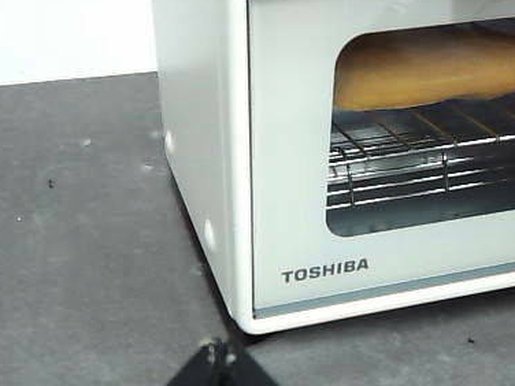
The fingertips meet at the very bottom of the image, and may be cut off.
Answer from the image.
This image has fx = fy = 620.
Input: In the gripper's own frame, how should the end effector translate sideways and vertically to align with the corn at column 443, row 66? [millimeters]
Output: Move 117 mm to the right and 38 mm up.
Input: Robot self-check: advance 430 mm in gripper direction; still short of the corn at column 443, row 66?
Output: No
